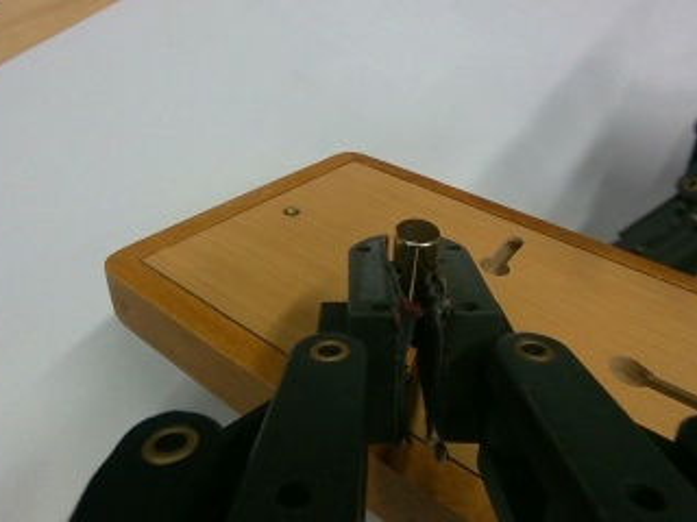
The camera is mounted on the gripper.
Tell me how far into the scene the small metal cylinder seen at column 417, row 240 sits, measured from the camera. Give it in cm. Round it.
10
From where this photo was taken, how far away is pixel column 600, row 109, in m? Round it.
0.25
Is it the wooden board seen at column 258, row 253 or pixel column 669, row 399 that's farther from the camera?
wooden board seen at column 258, row 253
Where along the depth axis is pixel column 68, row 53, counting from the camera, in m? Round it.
0.27
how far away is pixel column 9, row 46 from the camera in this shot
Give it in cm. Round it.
30
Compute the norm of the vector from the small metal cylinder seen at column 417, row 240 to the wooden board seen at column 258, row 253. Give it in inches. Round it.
3
